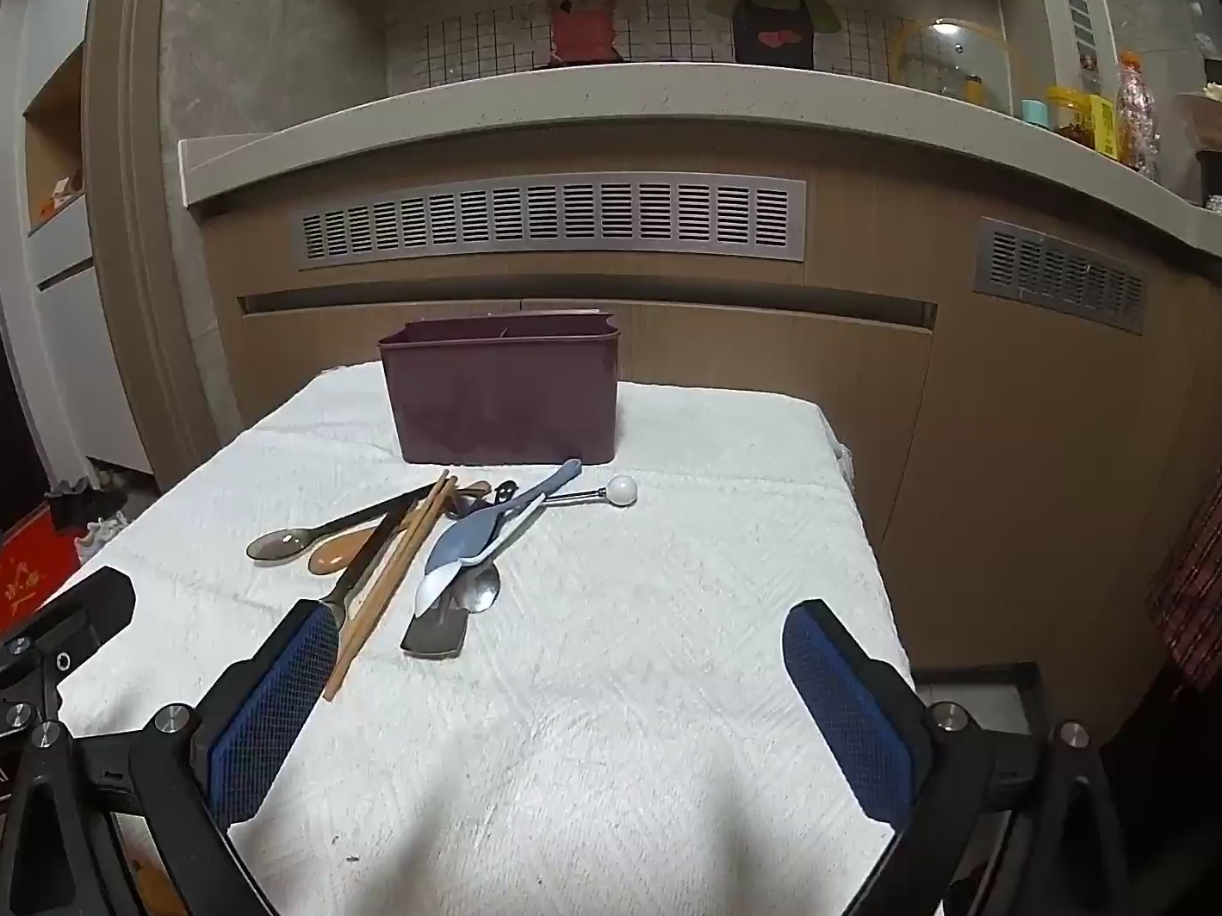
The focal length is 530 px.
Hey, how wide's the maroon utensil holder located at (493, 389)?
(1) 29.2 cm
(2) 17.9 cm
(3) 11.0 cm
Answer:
(2) 17.9 cm
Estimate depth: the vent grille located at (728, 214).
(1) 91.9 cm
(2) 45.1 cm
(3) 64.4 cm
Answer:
(2) 45.1 cm
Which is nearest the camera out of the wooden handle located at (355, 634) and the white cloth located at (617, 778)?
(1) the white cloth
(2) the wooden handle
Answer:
(1) the white cloth
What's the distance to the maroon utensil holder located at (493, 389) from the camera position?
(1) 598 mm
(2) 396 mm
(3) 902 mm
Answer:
(2) 396 mm
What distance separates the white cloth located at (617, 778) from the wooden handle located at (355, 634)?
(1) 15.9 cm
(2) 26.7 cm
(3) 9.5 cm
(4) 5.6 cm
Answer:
(1) 15.9 cm
